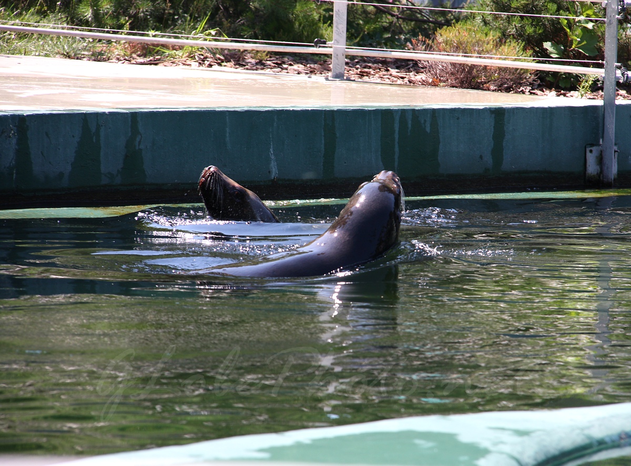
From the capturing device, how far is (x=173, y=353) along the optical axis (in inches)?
215

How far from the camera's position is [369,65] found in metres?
26.2

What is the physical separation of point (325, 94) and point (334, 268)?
8543 millimetres

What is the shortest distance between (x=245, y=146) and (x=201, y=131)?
0.49 meters

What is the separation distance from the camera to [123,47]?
28.4 meters

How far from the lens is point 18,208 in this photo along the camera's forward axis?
1203cm

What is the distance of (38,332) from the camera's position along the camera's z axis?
5.91 m

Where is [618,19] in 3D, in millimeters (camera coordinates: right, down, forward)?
(2952, -2087, 15461)

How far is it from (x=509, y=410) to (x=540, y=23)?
18.7 m

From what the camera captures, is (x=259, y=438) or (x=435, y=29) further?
(x=435, y=29)

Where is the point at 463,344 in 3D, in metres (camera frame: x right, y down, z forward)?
(0.55, 0.41, 5.84)

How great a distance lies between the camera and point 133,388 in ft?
15.5

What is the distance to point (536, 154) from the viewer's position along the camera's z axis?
1519cm

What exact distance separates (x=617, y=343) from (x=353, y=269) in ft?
8.66

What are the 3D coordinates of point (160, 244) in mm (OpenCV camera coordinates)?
(-971, 69, 9937)

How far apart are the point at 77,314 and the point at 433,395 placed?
2208 millimetres

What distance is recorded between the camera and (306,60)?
27.4 metres

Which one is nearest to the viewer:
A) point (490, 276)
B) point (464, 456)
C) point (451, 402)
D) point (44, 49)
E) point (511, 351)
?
point (464, 456)

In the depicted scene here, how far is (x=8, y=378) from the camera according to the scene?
487cm

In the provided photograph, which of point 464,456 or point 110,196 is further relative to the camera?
point 110,196

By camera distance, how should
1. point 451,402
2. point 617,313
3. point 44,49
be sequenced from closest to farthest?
point 451,402
point 617,313
point 44,49

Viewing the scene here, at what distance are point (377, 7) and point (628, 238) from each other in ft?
67.4

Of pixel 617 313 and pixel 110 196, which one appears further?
pixel 110 196
